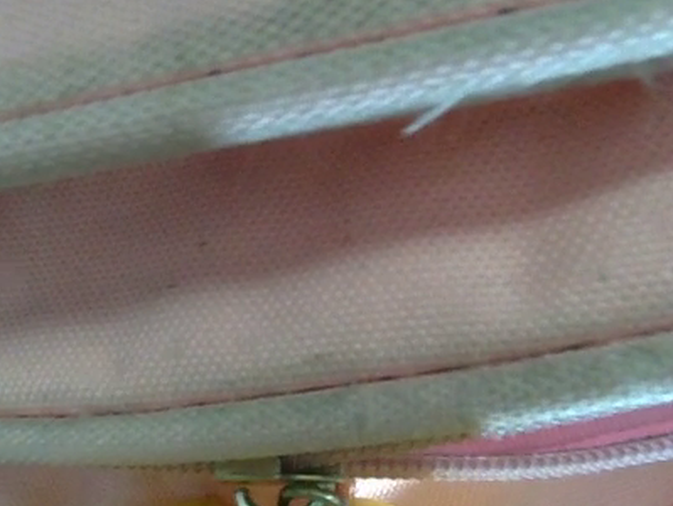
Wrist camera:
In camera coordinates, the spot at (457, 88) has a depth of 2.6 in.
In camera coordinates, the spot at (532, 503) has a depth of 4.4 in.
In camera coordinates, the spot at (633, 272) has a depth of 2.7 in.
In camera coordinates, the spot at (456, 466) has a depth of 3.2 in.
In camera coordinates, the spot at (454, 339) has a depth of 2.8 in.
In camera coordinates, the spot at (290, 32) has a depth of 2.6 in.
